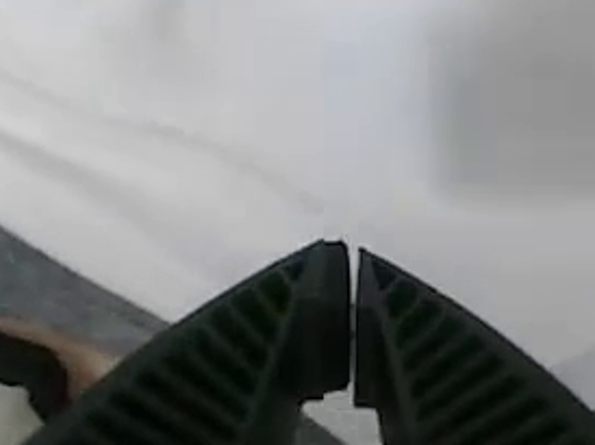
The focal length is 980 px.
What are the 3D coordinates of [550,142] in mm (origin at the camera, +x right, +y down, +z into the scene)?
(34, -11, 129)

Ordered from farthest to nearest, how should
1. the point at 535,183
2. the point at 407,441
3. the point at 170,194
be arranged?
1. the point at 170,194
2. the point at 535,183
3. the point at 407,441

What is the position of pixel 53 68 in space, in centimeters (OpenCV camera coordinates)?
(-3.5, -2.2, 14.4)

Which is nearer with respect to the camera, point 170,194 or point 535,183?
point 535,183

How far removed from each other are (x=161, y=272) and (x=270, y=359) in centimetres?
6.1

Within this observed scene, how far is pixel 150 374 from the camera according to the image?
0.107m

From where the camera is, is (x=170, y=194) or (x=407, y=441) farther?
(x=170, y=194)

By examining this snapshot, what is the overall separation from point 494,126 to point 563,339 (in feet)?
0.143

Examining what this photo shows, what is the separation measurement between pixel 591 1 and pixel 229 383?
0.061 metres

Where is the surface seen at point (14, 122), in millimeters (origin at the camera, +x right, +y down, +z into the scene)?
(-43, -15, 154)

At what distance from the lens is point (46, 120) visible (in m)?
0.152

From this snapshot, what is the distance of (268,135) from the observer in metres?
0.142

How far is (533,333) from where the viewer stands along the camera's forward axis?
156mm

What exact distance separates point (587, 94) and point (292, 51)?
0.040 meters

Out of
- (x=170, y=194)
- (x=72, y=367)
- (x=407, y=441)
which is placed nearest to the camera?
(x=407, y=441)

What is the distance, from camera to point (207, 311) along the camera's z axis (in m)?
0.117

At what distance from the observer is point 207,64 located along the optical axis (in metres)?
0.136

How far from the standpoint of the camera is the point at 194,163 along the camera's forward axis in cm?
15.0

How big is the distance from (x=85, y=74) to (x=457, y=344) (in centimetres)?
6.9

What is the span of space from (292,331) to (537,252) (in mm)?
46

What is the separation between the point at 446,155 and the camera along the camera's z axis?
0.445ft

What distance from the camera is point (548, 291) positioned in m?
0.149
